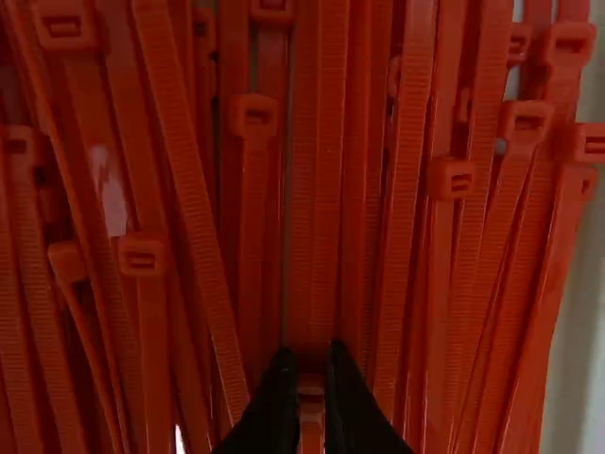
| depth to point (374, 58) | 2.9 in |
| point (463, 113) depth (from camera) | 3.1 in |
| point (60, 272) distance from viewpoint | 3.0 in |
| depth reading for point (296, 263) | 3.3 in |
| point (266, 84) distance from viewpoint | 3.0 in |
